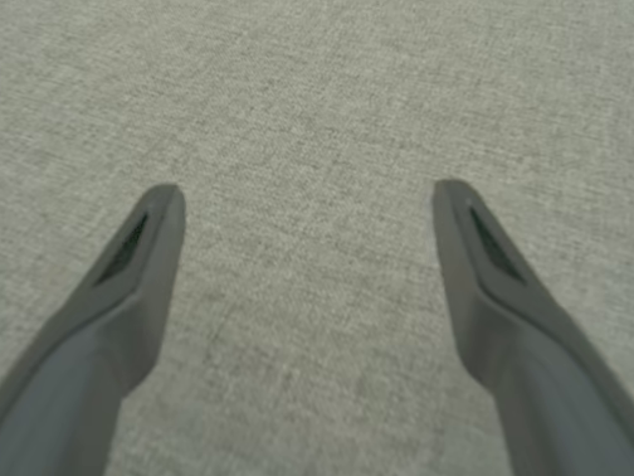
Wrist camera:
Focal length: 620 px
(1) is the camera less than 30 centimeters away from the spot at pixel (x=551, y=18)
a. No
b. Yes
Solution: b
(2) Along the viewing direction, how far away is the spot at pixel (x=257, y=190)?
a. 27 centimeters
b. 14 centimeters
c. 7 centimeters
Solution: b
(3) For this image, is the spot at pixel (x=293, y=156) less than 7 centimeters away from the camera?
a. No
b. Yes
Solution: a
